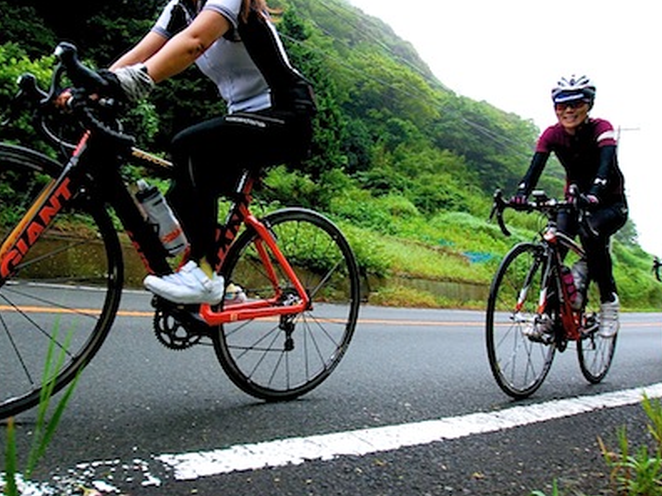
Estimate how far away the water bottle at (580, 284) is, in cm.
391.0
